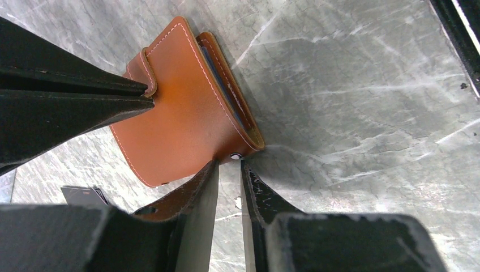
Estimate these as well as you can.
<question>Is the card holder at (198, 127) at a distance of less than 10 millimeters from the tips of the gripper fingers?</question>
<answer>No</answer>
